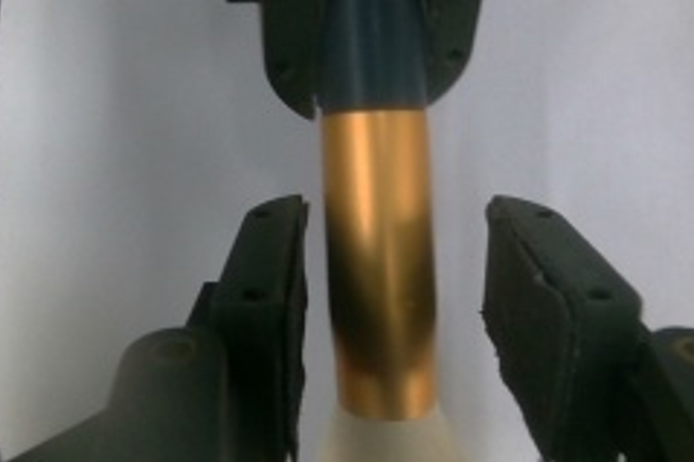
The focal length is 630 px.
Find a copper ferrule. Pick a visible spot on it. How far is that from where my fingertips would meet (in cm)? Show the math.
Where the fingertips would meet: pixel (391, 245), depth ~ 11.2 cm
Copper ferrule: pixel (376, 143), depth ~ 9.6 cm
Ahead = object depth - fingertip depth = 9.6 - 11.2 = -1.6 cm
Right of the fingertips ~ -0.4 cm
Down from the fingertips ~ -1.6 cm
Total distance = sqrt(ahead**2 + right**2 + down**2) = sqrt((-1.6)**2 + (-0.4)**2 + (-1.6)**2) = 2.3 cm
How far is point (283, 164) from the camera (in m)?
0.150
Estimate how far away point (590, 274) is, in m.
0.075
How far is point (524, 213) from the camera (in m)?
0.093
